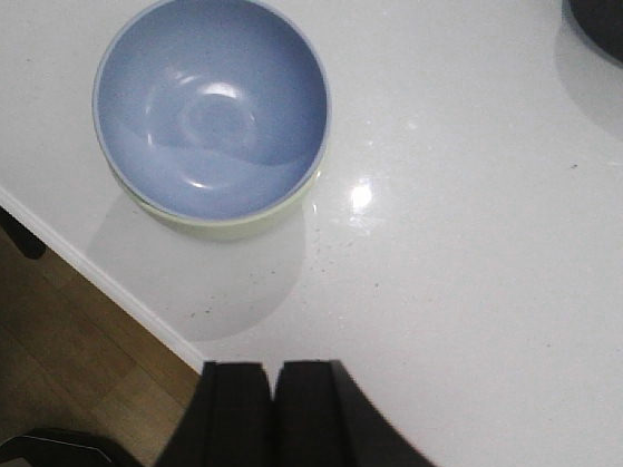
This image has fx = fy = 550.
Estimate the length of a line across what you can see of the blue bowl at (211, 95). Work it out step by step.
Physical size ≈ 13.3 cm
Opposite edges: (94, 112), (328, 112)
Size in the image = 328 - 94 = 234 px
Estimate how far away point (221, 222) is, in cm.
30.0
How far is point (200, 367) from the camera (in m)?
0.32
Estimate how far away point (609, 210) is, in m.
0.37
